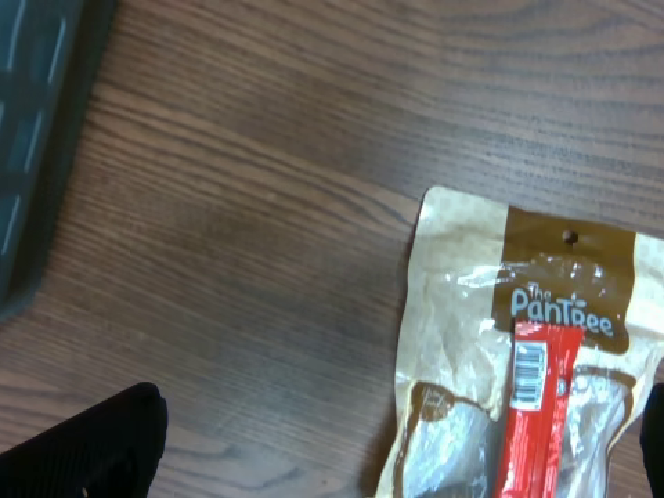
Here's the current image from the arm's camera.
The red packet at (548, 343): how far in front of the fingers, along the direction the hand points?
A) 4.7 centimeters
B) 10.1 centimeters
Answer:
B
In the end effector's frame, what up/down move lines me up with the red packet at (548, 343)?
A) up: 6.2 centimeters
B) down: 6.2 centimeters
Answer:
B
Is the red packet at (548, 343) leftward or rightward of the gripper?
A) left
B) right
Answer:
B
